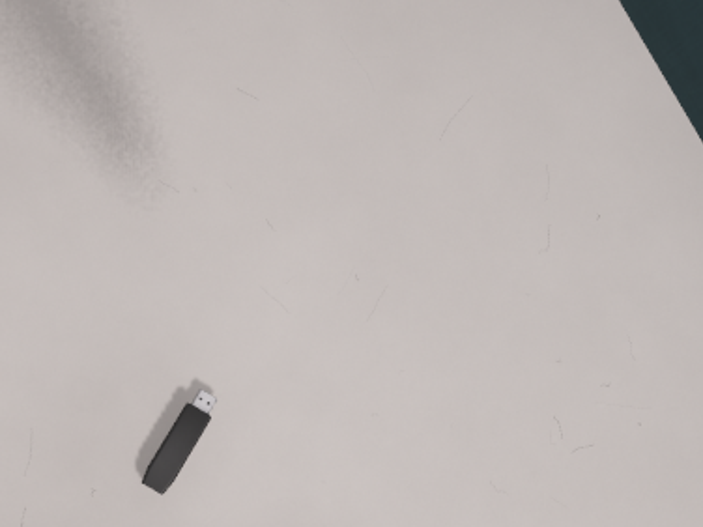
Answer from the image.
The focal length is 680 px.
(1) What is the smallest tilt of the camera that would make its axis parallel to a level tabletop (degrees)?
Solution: approx. 72 degrees
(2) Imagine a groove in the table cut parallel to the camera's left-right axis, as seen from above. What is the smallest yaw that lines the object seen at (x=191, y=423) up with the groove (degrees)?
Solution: approx. 61 degrees
